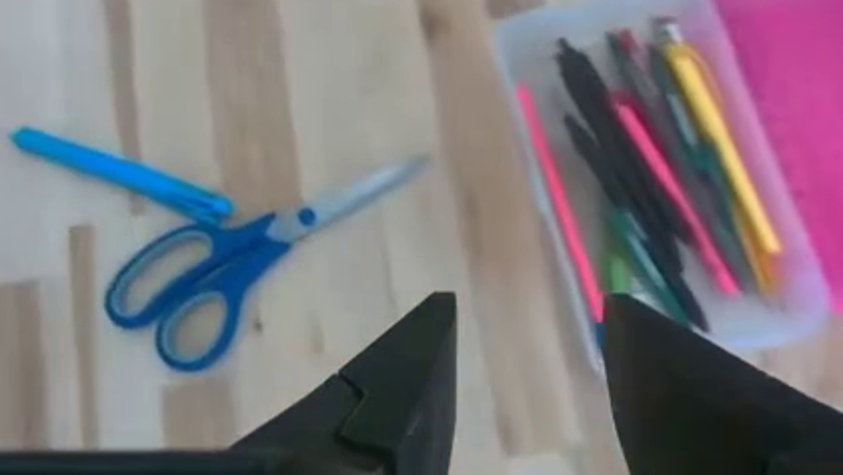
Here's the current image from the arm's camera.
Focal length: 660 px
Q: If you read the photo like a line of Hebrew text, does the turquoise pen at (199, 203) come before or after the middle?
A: after
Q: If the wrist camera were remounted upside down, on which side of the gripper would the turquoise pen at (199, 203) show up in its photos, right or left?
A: right
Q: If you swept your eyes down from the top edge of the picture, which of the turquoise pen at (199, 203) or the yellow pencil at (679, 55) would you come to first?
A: the yellow pencil
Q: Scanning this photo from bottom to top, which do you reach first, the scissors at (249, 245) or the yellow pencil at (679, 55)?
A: the scissors
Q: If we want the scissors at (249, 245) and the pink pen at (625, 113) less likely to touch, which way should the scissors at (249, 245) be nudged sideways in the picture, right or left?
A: left
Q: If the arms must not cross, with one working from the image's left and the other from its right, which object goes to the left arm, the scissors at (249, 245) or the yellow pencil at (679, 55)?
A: the scissors
